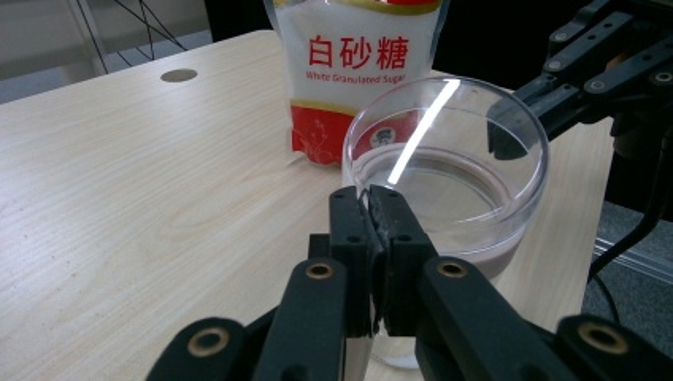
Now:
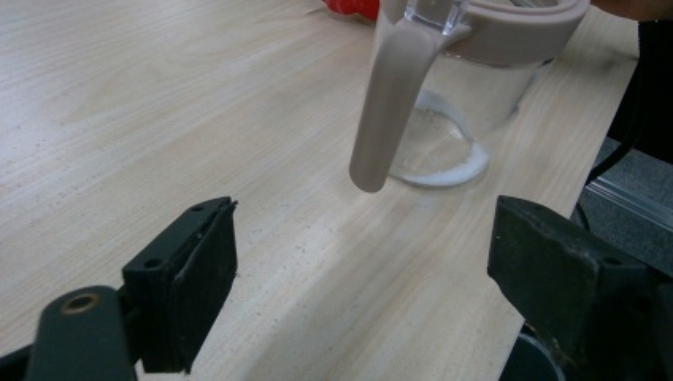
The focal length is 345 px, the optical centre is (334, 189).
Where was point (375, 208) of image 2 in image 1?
out of view
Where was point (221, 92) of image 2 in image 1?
[206, 269]
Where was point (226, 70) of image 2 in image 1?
[212, 241]
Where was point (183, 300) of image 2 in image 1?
on the gripper
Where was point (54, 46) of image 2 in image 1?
[56, 233]
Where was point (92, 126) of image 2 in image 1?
[81, 327]
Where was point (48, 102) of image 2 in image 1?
[42, 303]
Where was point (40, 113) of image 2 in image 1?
[32, 318]
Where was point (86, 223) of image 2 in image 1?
out of view
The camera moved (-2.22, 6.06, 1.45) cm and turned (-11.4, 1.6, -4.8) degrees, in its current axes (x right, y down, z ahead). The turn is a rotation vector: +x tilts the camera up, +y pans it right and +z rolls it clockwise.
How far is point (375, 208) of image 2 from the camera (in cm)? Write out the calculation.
Same point in image 1: out of view, so can't triangulate
Estimated depth ≈ 17.4 cm
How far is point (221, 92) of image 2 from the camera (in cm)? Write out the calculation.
Same point in image 1: (206, 269)
Lens distortion: small
Corrected for the turn = (206, 269) rotated by (11.4, -1.6, 4.8) degrees = (195, 188)
Shift in y = 188 - 92 = 96 px
Pixels from centre = 188 - 189 = -1 px
Depth = (focal length · move down - pixels from centre · move ahead) / shift = (345 · 6.06 - (-1) · 1.45) / 96 = (2090.7 - (-1.45)) / 96 = 2092.15 / 96 = 21.8 cm
